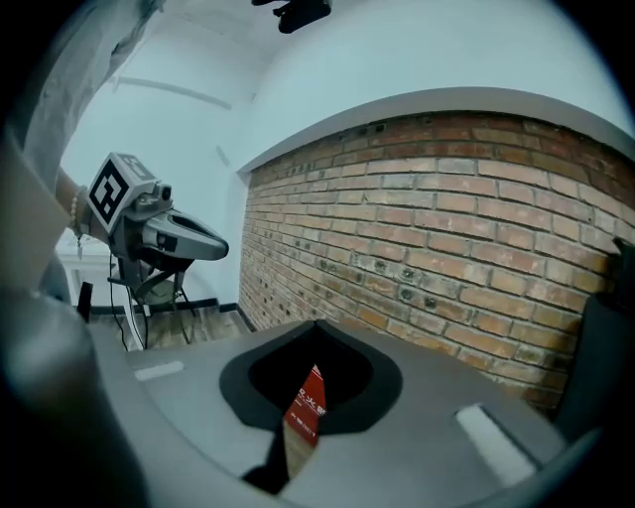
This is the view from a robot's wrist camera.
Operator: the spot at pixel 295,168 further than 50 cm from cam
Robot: Yes
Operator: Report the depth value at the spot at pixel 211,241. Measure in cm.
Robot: About 15.9 cm
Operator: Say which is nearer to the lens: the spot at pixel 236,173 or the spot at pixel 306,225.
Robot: The spot at pixel 306,225
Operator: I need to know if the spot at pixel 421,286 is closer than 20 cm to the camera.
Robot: No
